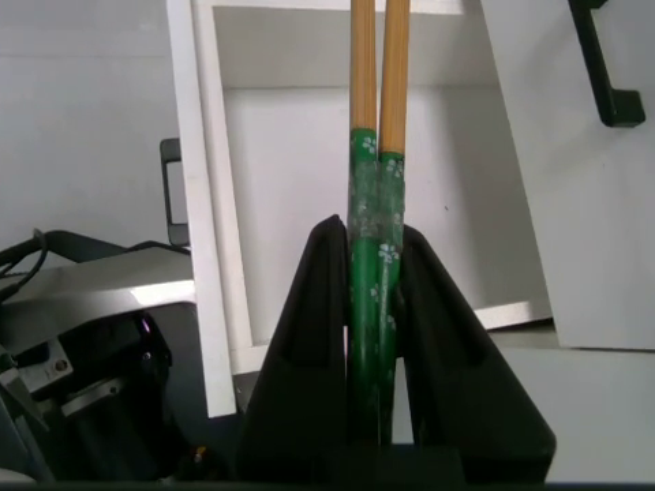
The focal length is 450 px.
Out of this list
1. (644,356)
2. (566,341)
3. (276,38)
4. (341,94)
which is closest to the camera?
(644,356)

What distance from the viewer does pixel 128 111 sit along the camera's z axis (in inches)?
32.76

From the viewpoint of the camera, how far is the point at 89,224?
79.6 centimetres

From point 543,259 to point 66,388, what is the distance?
61.6 cm

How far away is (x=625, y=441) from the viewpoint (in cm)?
28.8

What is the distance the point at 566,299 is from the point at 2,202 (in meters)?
0.886

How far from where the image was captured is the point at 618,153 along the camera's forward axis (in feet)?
0.915

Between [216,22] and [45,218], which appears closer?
[216,22]

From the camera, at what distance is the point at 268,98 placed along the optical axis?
514 mm

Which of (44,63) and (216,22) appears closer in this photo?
(216,22)

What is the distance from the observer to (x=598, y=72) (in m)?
0.265

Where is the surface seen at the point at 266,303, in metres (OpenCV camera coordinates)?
(-0.066, 0.063, 0.472)

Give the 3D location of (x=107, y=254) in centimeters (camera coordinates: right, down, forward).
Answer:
(-32.6, 1.4, 65.2)

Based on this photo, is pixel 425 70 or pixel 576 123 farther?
pixel 425 70

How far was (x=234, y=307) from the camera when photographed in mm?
327

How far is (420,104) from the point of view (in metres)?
0.548

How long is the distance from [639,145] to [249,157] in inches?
14.45

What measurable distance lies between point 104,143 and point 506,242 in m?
0.718

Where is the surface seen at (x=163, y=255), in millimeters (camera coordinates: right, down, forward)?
(-253, 16, 678)

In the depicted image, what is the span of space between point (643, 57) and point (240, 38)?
0.334 m

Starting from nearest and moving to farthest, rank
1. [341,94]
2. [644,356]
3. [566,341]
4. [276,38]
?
1. [644,356]
2. [566,341]
3. [276,38]
4. [341,94]

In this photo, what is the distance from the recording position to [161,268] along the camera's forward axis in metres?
0.659

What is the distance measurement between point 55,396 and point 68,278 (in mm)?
159
